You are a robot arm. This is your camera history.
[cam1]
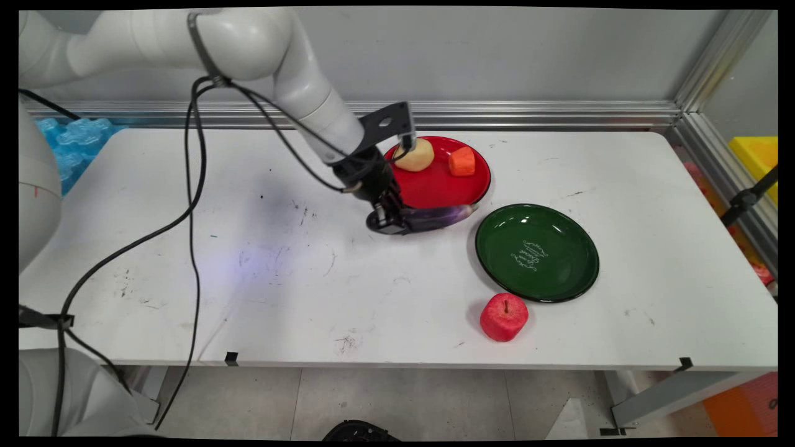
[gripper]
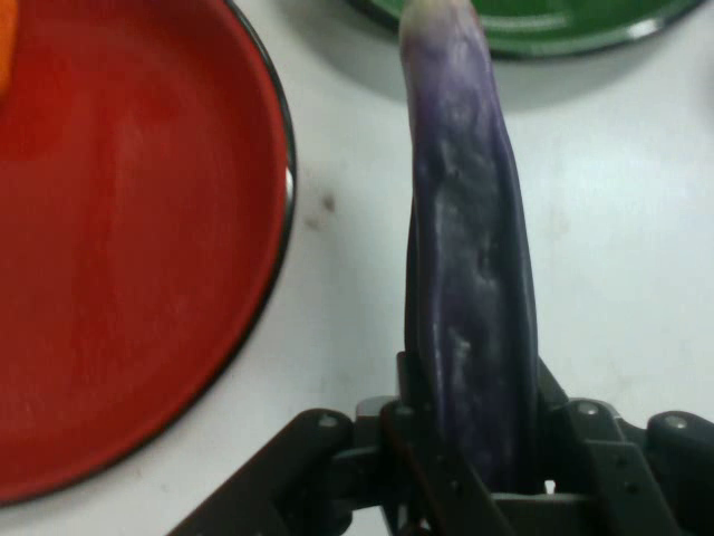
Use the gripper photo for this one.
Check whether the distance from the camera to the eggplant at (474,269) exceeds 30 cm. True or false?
false
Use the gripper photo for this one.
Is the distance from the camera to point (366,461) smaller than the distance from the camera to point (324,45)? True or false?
true
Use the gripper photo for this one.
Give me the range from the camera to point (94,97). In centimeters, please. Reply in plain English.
I'd say 30 cm.
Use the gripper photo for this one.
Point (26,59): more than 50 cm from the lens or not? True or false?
false
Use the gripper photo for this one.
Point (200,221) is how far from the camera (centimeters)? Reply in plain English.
Around 29 cm.
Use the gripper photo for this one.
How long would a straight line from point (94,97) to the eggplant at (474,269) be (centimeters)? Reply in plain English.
Estimated: 21 cm.
